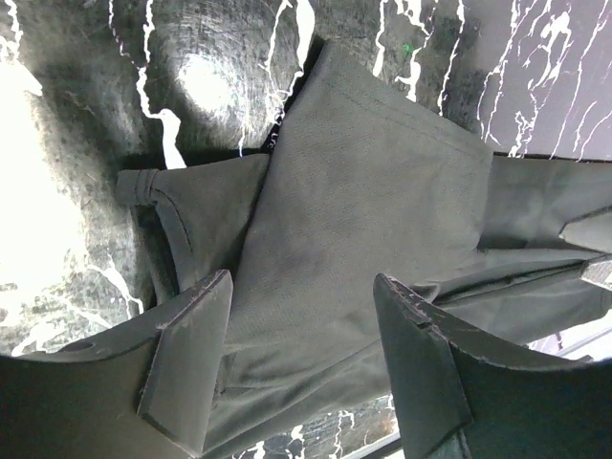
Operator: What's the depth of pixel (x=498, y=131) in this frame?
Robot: 0.251 m
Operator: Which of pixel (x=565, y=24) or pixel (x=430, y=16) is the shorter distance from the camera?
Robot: pixel (x=430, y=16)
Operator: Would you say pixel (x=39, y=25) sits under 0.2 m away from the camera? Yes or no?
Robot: yes
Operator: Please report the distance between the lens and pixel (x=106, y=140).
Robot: 0.143 m
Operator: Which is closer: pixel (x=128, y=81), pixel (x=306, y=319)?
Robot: pixel (x=128, y=81)
